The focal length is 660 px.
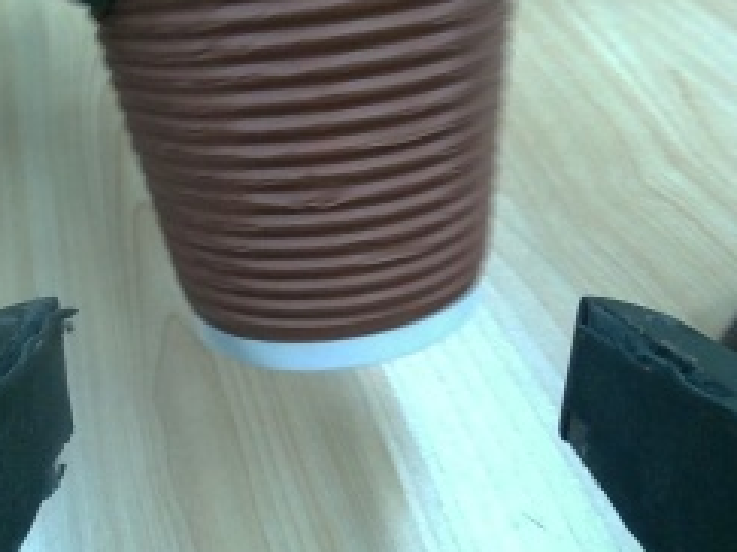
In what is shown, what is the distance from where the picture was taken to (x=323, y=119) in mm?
94

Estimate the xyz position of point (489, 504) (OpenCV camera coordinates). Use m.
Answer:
(0.033, 0.063, 0.186)

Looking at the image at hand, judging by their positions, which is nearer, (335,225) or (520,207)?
(335,225)

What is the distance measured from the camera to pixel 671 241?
0.795ft

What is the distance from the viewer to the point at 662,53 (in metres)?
0.305

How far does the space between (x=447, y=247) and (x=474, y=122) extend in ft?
0.067

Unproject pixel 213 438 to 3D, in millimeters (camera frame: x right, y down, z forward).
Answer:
(-47, 50, 196)

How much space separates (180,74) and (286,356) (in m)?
0.050

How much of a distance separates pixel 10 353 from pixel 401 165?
2.38 inches

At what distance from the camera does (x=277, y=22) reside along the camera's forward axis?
0.086m

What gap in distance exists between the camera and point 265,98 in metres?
0.091

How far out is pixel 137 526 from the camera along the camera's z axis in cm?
17.9

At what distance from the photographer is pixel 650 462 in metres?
0.083

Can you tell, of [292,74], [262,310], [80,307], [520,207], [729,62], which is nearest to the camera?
[292,74]

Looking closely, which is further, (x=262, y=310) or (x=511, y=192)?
(x=511, y=192)

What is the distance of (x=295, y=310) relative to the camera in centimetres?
11.0

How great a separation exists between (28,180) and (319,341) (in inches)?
8.32

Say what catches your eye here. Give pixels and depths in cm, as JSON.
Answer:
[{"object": "cup", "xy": [326, 165], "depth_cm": 9.7}]
